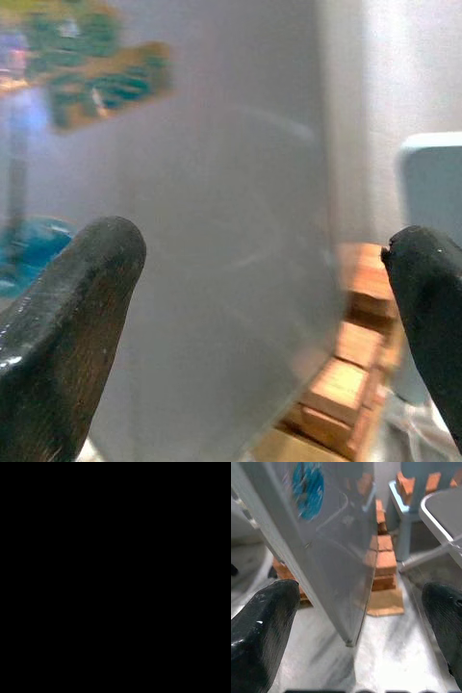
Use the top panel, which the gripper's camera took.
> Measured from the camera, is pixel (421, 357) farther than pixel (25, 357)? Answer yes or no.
Yes.
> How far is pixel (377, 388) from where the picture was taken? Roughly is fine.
Roughly 32 in from the viewpoint.
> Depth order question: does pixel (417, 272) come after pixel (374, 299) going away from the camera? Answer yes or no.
No.
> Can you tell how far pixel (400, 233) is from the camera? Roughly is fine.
It's 4 in away.
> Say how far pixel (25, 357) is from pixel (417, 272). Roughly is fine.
That's roughly 3 in.
